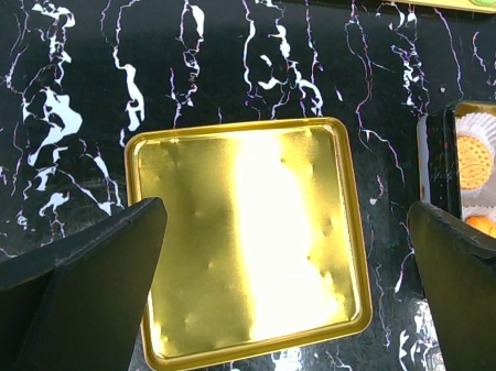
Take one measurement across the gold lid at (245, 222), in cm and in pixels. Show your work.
Physical size ~ 18.1 cm
Endpoints: (234, 123), (261, 355)
Size in the image = sqrt((261 - 234)**2 + (355 - 123)**2) = 234 px
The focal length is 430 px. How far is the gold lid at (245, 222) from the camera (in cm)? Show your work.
Distance from the camera = focal length * physical size / size in the image = 430 * 18.1 / 234 = 33.3 cm
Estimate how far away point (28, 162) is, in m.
0.308
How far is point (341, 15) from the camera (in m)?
0.382
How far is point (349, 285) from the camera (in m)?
0.351
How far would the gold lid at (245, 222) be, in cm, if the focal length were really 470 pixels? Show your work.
Distance from the camera = focal length * physical size / size in the image = 470 * 18.1 / 234 = 36.4 cm
